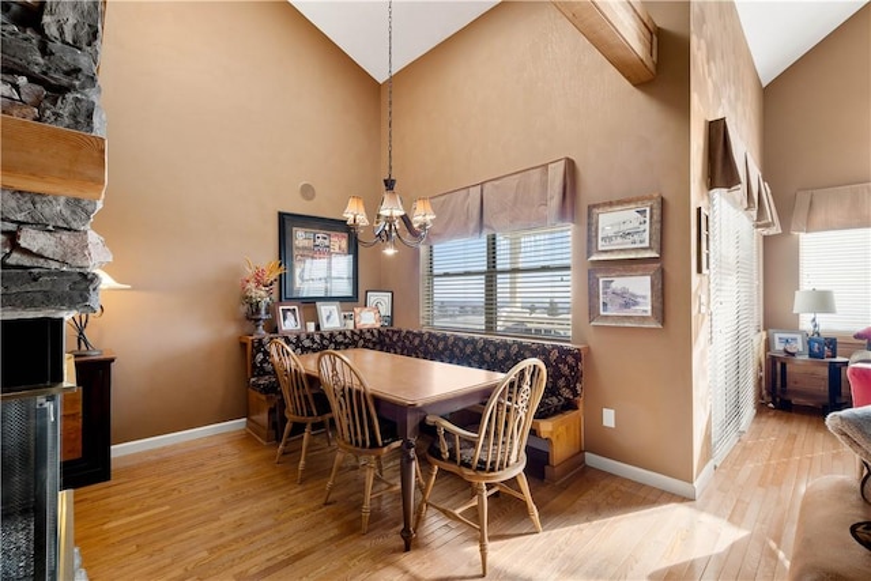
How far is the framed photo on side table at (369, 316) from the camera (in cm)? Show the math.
Opposite edges: (353, 317), (381, 317)
Physical size: about 30.5 cm
Size in pixels = 381 - 353 = 28 px
Focal length: about 400 px
Depth = focal length * physical size / size in pixels = 400 * 30.5 / 28 = 435.7 cm
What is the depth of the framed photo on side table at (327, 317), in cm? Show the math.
Opposite edges: (329, 302), (329, 330)
Physical size: about 30.1 cm
Size in pixels = 330 - 302 = 28 px
Depth = focal length * physical size / size in pixels = 400 * 30.1 / 28 = 430.0 cm
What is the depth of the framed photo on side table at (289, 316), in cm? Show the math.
Opposite edges: (288, 302), (288, 333)
Physical size: about 31.0 cm
Size in pixels = 333 - 302 = 31 px
Depth = focal length * physical size / size in pixels = 400 * 31.0 / 31 = 400.0 cm
